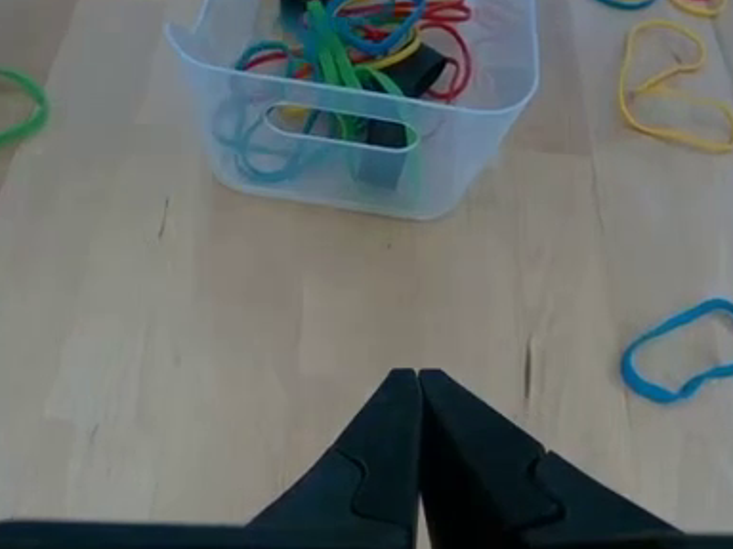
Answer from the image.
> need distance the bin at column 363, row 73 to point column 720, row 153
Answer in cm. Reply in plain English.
Straight-line distance, the bin at column 363, row 73 to point column 720, row 153: 20.4 centimeters.
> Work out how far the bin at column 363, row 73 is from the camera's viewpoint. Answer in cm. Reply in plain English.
The scene depth at the bin at column 363, row 73 is 29.4 centimeters.
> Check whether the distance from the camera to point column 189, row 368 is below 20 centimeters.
no
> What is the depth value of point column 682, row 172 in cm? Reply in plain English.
Relative to the camera, point column 682, row 172 sits at a depth of 33.4 centimeters.
